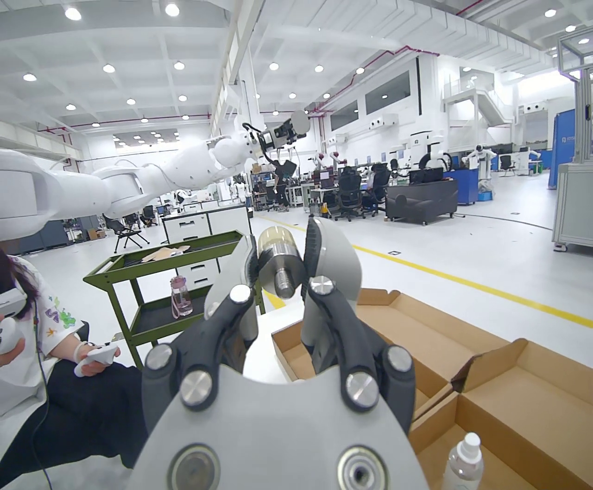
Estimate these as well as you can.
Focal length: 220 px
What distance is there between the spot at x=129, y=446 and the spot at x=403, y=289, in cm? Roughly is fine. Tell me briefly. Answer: The spot at x=129, y=446 and the spot at x=403, y=289 are 182 cm apart.
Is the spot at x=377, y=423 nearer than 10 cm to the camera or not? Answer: yes
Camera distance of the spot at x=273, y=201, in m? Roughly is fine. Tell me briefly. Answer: In this image, the depth of the spot at x=273, y=201 is roughly 6.63 m.
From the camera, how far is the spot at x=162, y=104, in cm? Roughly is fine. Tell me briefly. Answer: Along the camera's viewing axis, the spot at x=162, y=104 is 606 cm out.
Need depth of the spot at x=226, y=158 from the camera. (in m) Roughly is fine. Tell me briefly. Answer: In this image, the depth of the spot at x=226, y=158 is roughly 0.58 m.
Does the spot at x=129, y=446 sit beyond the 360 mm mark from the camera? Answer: yes
